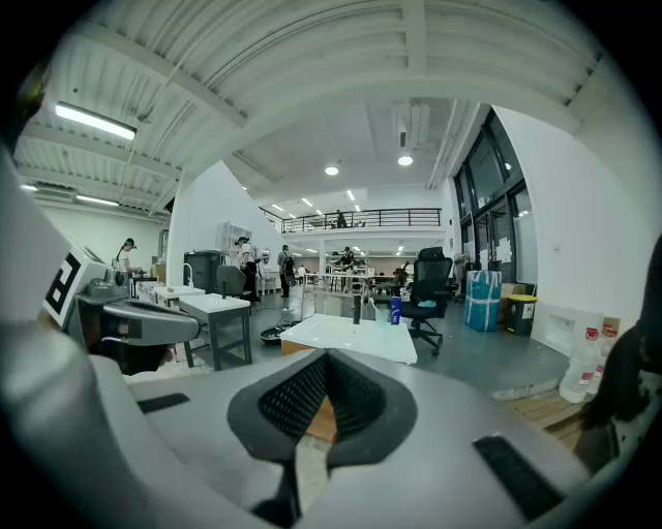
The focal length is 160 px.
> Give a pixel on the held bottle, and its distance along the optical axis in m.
held bottle not found
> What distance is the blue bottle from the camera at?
approximately 0.82m
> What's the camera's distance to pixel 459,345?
approximately 1.39m
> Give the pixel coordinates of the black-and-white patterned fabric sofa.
not in frame
